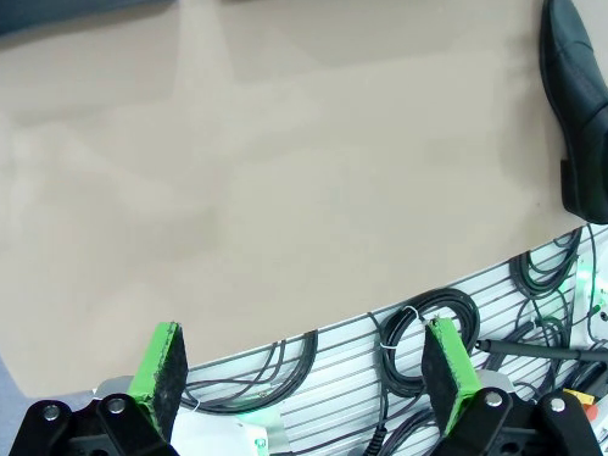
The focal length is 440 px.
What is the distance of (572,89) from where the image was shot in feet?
1.301

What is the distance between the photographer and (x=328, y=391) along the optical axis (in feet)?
2.040

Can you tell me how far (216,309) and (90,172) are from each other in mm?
163

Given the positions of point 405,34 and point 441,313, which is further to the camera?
point 441,313

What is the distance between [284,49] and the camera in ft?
1.142

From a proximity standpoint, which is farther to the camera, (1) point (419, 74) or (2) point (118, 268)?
(1) point (419, 74)

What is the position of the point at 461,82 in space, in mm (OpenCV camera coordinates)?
(157, -143, 402)

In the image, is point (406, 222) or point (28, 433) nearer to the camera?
point (28, 433)

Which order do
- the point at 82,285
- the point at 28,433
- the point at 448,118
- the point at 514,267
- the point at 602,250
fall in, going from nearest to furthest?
the point at 28,433 < the point at 82,285 < the point at 448,118 < the point at 514,267 < the point at 602,250

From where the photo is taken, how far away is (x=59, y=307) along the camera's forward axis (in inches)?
13.66

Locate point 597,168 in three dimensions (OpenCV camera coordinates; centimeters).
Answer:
(31.8, -6.0, 39.9)

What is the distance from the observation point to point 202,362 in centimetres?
39.8

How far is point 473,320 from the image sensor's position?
0.653 meters

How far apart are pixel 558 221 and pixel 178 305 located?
0.449m

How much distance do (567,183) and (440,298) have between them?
9.97 inches

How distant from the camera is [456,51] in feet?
1.288

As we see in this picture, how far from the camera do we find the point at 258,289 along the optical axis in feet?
1.299

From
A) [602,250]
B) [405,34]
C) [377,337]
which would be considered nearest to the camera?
[405,34]

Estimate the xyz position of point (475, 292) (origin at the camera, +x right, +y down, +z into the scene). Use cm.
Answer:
(27.3, 10.3, 66.1)

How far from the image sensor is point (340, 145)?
1.259ft

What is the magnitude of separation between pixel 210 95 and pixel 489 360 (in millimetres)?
630

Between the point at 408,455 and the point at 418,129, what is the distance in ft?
1.951

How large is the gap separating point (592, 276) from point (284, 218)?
2.166 feet
